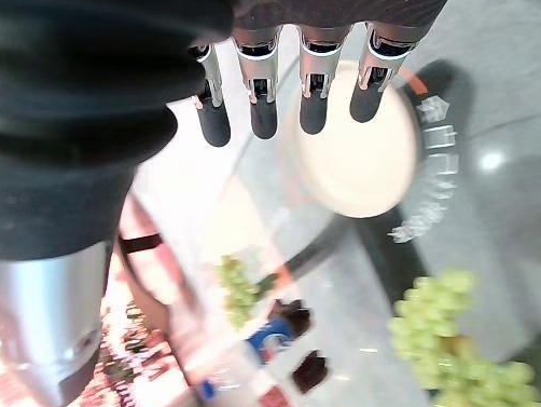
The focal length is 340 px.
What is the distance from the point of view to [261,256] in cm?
74.0

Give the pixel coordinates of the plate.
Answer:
(356, 154)

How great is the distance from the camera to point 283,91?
1.731ft

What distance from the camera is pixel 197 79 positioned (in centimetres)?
6.8

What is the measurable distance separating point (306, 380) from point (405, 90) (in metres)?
0.567

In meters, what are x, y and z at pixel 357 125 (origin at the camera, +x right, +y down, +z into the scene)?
(0.108, -0.096, 0.427)

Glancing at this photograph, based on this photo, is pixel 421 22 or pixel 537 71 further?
pixel 537 71

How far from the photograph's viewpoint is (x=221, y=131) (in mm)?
163

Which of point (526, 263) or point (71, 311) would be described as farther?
point (526, 263)

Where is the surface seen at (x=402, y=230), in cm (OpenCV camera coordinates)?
(17.5, 3.6, 44.9)

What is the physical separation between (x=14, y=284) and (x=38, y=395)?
0.049 metres

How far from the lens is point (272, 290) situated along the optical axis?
753 mm

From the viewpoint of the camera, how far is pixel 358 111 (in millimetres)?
175

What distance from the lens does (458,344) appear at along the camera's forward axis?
39.6 cm

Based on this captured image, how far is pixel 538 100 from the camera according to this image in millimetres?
302

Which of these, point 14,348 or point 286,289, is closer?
point 14,348

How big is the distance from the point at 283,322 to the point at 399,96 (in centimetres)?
46.9

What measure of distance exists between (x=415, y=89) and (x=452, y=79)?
0.038 metres
